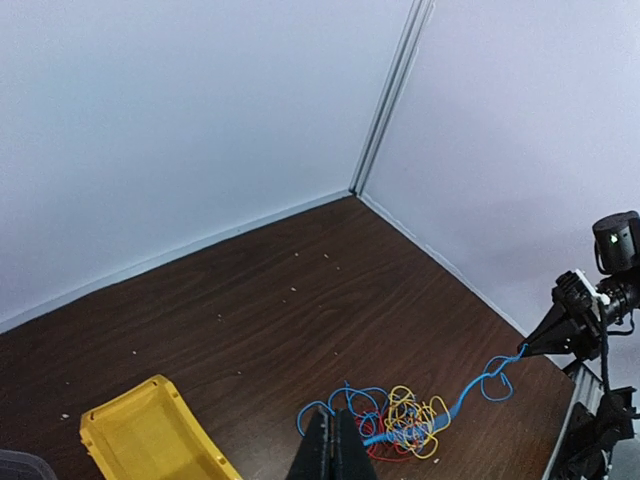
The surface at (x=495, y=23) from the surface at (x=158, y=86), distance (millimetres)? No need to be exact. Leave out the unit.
611
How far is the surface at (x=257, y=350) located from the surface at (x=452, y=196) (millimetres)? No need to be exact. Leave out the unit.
527
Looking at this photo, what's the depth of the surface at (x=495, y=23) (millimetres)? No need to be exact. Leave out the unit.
501
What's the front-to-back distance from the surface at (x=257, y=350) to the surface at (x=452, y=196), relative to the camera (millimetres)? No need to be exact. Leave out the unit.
247
